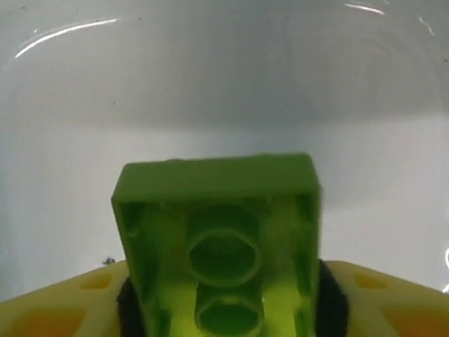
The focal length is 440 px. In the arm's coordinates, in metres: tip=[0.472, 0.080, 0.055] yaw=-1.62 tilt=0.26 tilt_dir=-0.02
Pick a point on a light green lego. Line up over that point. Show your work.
Light green lego: at (219, 233)
Going straight down, the gripper lands at: (231, 282)
Gap right in the image ≈ -0.002 m
Gap up in the image ≈ 0.019 m
Image right, in the arm's axes = (cos(yaw), sin(yaw)) = (cos(-1.62), sin(-1.62)) = (-0.049, -0.999)
Image up, in the arm's axes = (-sin(yaw), cos(yaw)) = (0.999, -0.049)
Move = gap right · image right + gap up · image up = -0.002 · (-0.049, -0.999) + 0.019 · (0.999, -0.049) = (0.019, 0.001) m
New position = tip + move = (0.472, 0.080) + (0.019, 0.001) = (0.491, 0.081) m
Distance to move = √(0.019² + 0.001²) = 0.019 m
Already lined up (within 0.02 m)? 0.019 < 0.02, so yes
